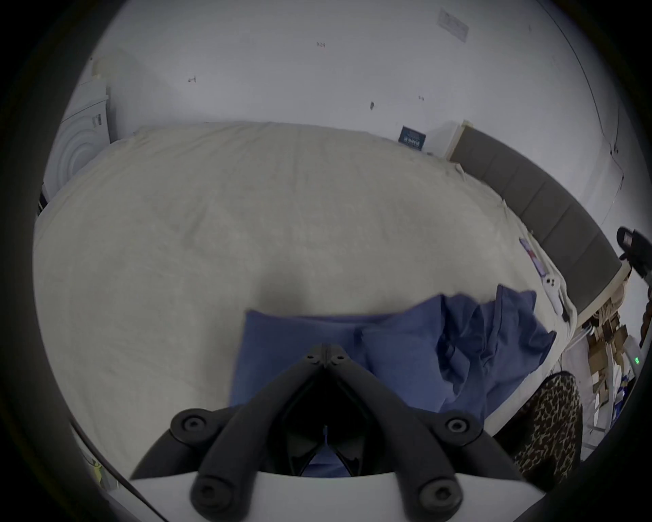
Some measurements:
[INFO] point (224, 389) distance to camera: 11.2 cm
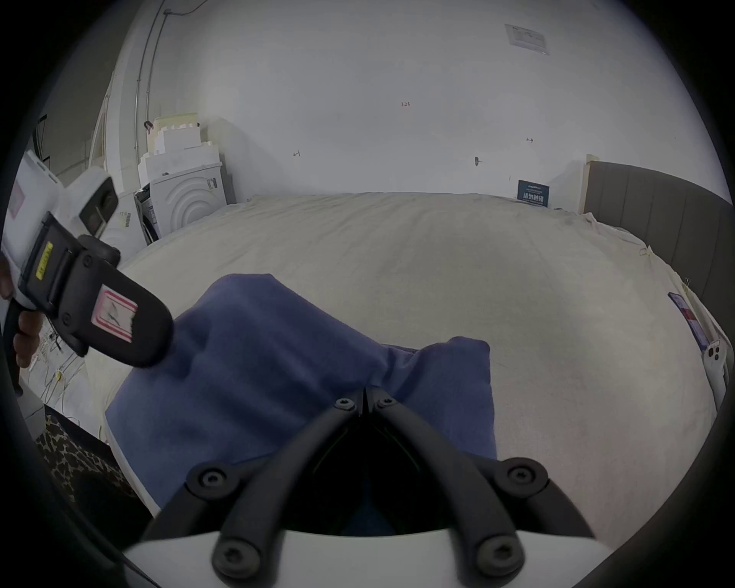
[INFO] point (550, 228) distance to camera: 40.5 cm
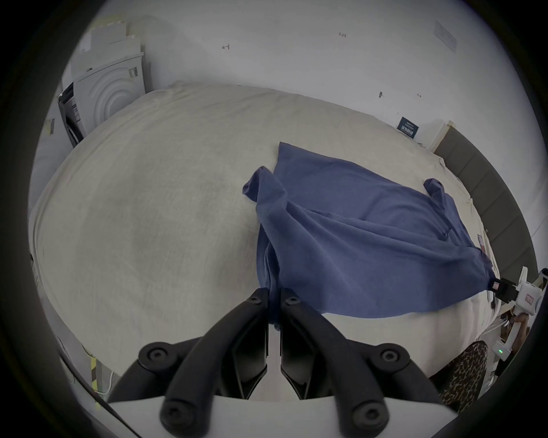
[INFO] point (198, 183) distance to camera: 22.6 cm
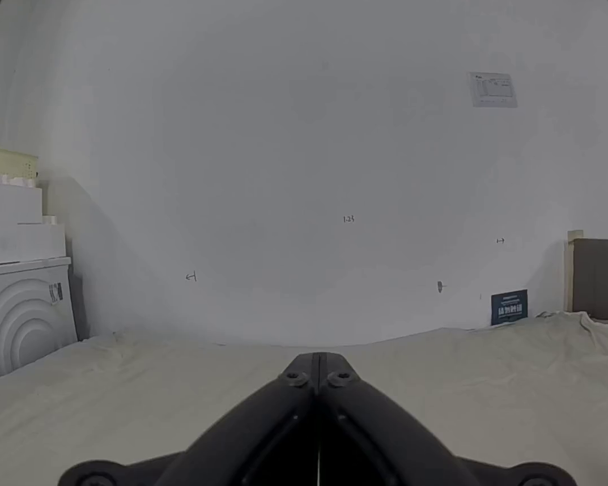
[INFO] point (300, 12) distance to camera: 115.8 cm
